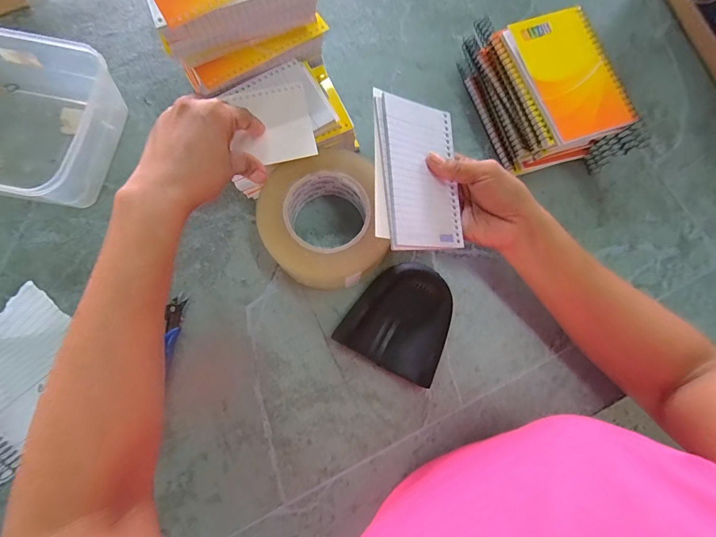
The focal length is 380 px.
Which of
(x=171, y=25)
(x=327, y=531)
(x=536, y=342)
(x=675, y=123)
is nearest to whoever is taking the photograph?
(x=171, y=25)

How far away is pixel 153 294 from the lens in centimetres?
23.7

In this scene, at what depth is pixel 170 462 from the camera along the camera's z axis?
1.144 feet

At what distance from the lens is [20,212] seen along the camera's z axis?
1.327ft

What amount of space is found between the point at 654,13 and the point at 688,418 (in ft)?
1.591

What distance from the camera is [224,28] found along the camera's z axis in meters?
0.319

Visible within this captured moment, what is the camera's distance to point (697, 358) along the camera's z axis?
29.8 cm

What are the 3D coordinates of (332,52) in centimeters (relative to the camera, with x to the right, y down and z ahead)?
(-3.1, -26.2, 45.5)

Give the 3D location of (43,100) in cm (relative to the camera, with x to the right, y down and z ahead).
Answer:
(-36.0, -19.2, 43.1)

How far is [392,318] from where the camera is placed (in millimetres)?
361

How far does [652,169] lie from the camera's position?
424 millimetres

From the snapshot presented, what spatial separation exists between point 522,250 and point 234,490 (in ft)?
1.113

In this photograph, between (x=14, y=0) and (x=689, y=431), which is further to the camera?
(x=14, y=0)

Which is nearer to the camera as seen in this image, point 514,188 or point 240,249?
point 514,188

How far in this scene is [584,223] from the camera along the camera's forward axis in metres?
0.408

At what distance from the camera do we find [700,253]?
404mm

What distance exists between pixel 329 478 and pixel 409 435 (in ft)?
0.279

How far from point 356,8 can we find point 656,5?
0.378 meters

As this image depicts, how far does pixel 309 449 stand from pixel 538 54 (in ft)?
1.412

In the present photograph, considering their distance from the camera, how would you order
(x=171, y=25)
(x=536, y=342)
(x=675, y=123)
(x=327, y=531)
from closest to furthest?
1. (x=171, y=25)
2. (x=327, y=531)
3. (x=536, y=342)
4. (x=675, y=123)

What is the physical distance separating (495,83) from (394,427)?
363 millimetres

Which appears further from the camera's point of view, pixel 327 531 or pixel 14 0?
pixel 14 0

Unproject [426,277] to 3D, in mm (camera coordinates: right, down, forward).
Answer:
(67, 9, 367)
